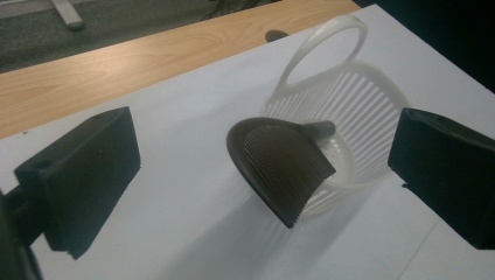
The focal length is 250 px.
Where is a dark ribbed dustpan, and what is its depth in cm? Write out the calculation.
Location: (280, 167)
Endpoints: (249, 119), (314, 191)
Size in the image = sqrt((314 - 249)^2 + (191 - 119)^2) = 97 px
Actual size ≈ 5.1 cm
Distance = focal length * actual size / size in the image = 250 * 5.1 / 97 = 13.1 cm
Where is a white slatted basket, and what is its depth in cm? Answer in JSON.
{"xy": [361, 110], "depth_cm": 25.1}
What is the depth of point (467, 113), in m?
0.382
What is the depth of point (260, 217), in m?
0.230
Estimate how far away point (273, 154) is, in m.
0.124
